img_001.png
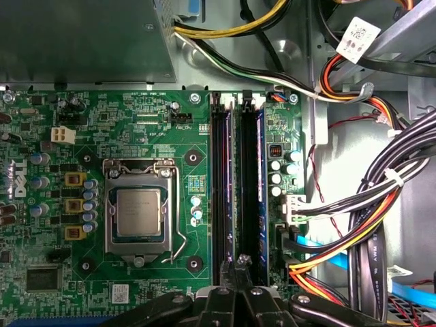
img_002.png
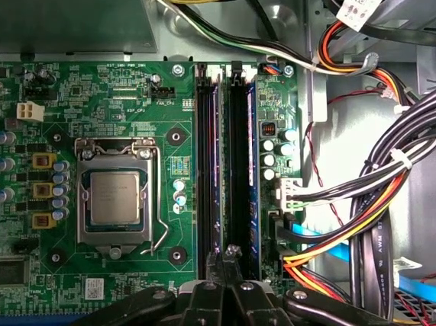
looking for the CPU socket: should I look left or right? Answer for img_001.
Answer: left
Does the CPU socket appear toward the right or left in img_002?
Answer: left
